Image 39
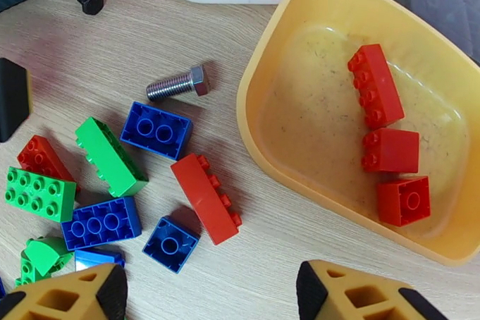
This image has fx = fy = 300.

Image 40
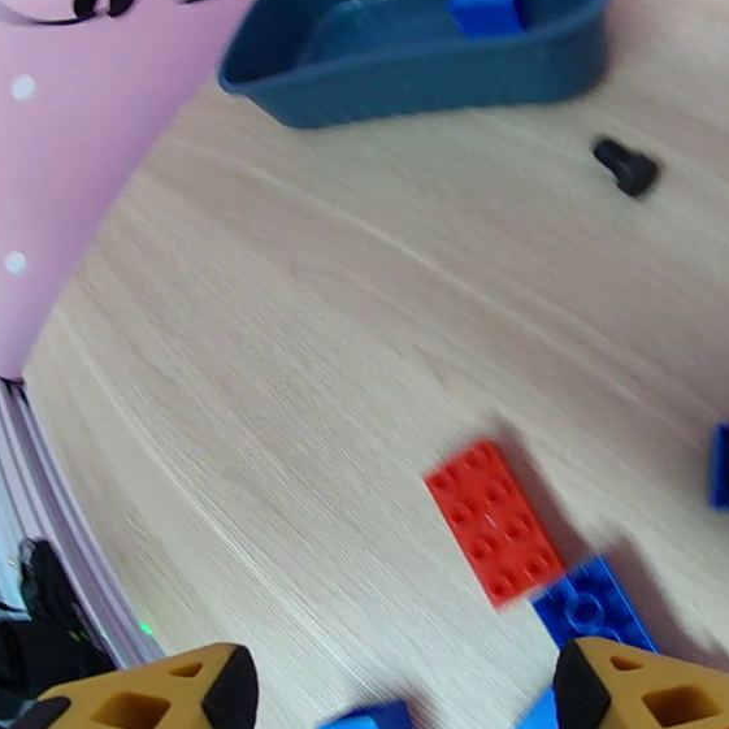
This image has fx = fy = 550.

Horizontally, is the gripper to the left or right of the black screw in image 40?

left

